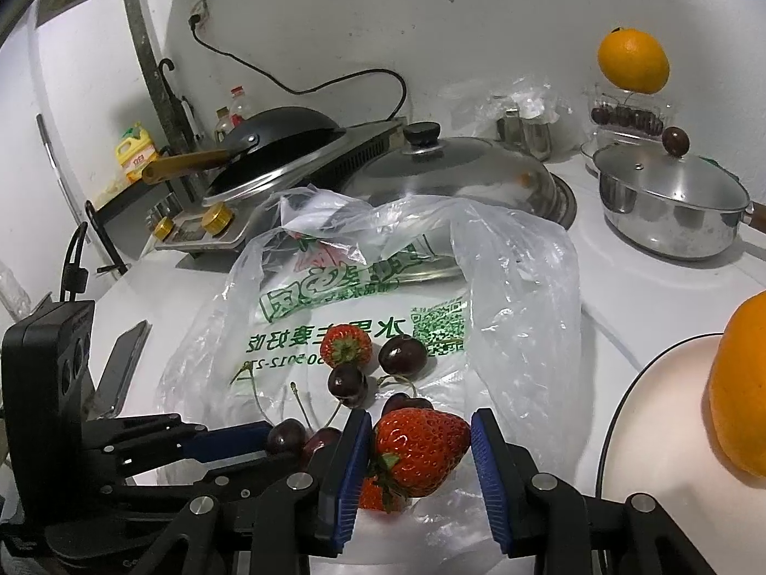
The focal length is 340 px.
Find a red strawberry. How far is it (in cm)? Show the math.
Pixel: (347, 342)
Edges: (321, 346), (371, 343)
Span in the image = sqrt((371 - 321)^2 + (346 - 343)^2) = 50 px
Real span: about 3.4 cm
Depth = focal length * real span / span in the image = 340 * 3.4 / 50 = 23.1 cm
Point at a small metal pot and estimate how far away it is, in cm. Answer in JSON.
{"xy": [682, 209], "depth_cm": 19.5}
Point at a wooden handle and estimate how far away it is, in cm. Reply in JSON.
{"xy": [161, 169], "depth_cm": 28.2}
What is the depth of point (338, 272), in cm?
28.9
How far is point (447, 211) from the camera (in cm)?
19.0
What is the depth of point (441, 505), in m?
0.152
